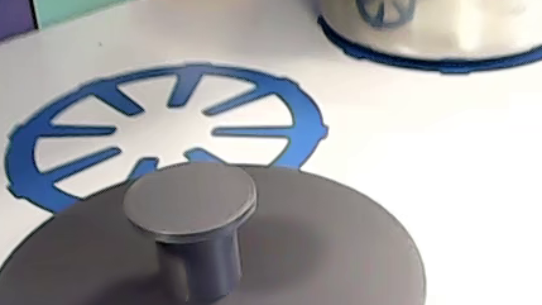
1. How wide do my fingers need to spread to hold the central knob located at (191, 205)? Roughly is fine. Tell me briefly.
Something like 0.02 metres.
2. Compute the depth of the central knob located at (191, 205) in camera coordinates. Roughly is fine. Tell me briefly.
Close to 0.16 metres.
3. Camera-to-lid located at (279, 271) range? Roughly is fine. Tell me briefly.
Estimated at 0.18 metres.
